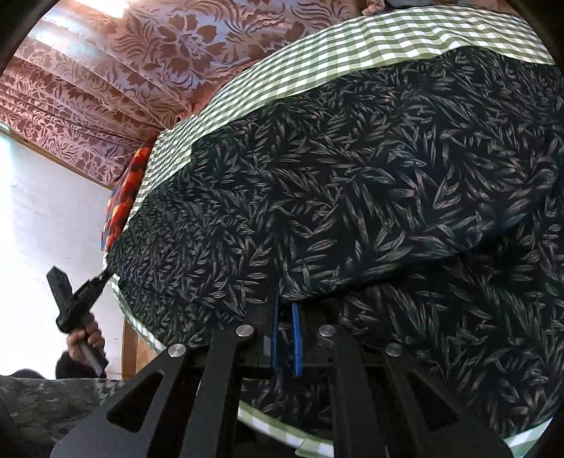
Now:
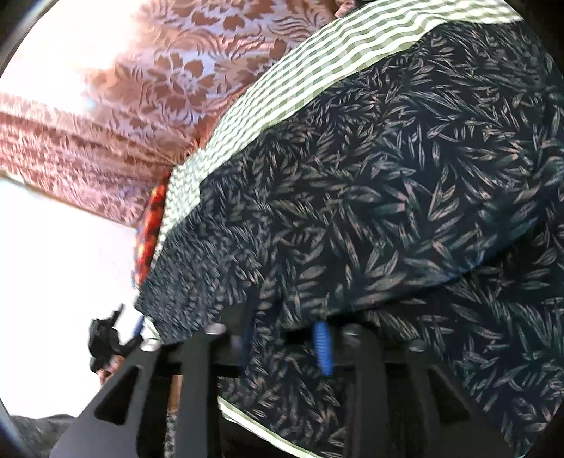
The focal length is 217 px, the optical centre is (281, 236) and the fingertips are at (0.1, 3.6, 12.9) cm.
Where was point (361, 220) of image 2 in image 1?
[374, 199]
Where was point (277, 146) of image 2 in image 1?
[287, 117]
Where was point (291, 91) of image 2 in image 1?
[303, 71]
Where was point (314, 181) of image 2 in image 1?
[322, 157]
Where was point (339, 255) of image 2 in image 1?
[350, 230]
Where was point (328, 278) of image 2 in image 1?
[338, 252]
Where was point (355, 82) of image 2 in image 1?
[373, 75]
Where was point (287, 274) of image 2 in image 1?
[284, 244]
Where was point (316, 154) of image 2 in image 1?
[326, 133]
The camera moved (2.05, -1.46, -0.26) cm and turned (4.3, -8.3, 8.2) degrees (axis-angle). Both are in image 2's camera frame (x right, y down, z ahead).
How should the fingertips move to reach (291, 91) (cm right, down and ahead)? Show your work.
Same point in image 1: (303, 71)
Lens distortion: too large to triangulate
Depth by eye ≈ 25.3 cm
Right of the camera ≈ 1.3 cm
Down from the camera ≈ -20.2 cm
From the fingertips = (right, down, depth) − fingertips = (1.3, -20.2, 25.3) − (0.1, 3.6, 12.9) = (1.2, -23.8, 12.4) cm
Would the fingertips close on that exact spot? no
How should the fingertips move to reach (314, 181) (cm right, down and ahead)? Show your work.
Same point in image 1: (322, 157)
Lens distortion: small
With the camera's turn undone = (322, 157) rotated by (-4.3, 8.3, -8.2) degrees = (343, 165)
Disparity in x = 343 − 314 = 29 px
Pixels from centre = 343 − 281 = 62 px
Depth = (focal length × move right − pixels from centre × move ahead) / disparity = (217 × 2.05 − 62 × (-0.26)) / 29 = (444.85 − (-16.12)) / 29 = 460.97 / 29 = 15.9 cm
Right of the camera ≈ 2.5 cm
Down from the camera ≈ -4.2 cm
From the fingertips = (right, down, depth) − fingertips = (2.5, -4.2, 15.9) − (0.1, 3.6, 12.9) = (2.4, -7.8, 3.0) cm
Would the fingertips close on that exact spot? no
